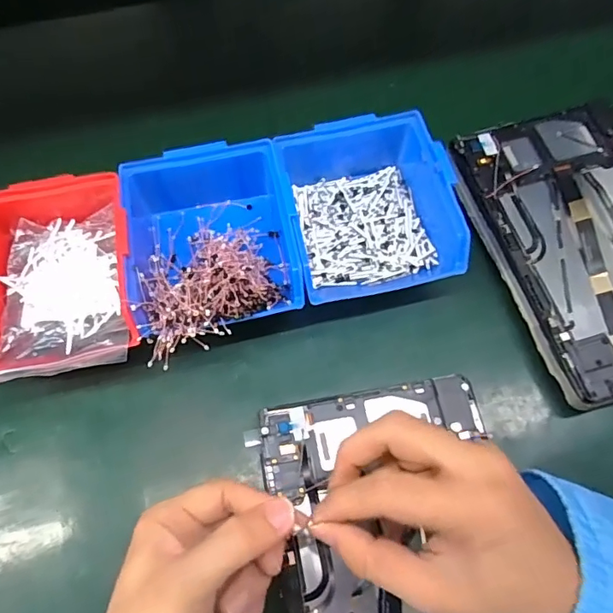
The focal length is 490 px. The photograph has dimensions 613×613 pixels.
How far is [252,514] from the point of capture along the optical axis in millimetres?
237

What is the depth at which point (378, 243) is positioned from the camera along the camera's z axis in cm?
41.5

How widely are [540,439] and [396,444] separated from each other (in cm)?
17.3

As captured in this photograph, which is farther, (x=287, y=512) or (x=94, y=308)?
(x=94, y=308)

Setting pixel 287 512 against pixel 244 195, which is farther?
pixel 244 195

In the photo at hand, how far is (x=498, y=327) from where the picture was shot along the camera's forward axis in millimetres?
401

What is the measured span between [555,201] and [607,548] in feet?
0.913

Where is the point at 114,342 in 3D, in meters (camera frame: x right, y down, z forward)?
(-0.137, 0.026, 0.347)

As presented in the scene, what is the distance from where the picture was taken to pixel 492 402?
37.7cm

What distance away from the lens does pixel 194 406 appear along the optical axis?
0.375 metres

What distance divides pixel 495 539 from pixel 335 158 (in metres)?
0.332

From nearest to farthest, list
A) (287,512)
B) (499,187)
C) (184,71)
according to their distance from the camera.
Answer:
(287,512) → (499,187) → (184,71)

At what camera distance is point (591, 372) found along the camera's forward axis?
1.176ft

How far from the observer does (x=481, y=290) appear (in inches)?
16.17

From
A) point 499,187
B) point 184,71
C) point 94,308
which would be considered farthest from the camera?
point 184,71

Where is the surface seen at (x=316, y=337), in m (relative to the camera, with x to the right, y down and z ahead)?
(0.007, 0.024, 0.389)

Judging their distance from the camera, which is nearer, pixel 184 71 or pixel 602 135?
pixel 602 135

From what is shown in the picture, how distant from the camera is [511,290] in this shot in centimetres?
40.2

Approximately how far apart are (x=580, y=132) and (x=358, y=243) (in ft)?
0.717

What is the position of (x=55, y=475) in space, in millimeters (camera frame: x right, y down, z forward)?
(-184, 124, 351)

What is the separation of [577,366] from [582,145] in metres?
0.202

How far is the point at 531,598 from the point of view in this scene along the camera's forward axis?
220 millimetres

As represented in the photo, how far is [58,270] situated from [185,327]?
119 millimetres
